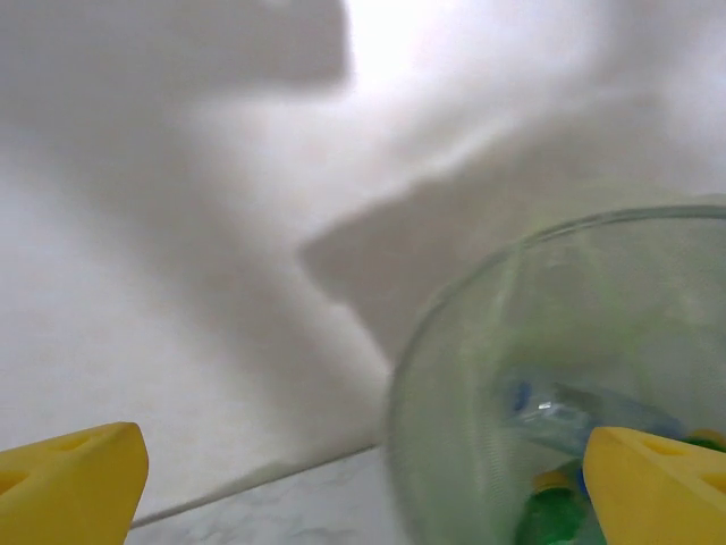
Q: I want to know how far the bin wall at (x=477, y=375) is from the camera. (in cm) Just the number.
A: 30.8
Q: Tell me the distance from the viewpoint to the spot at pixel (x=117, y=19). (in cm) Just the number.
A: 26.8
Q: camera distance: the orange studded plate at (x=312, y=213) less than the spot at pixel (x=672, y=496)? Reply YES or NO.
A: No orange studded plate in this image.
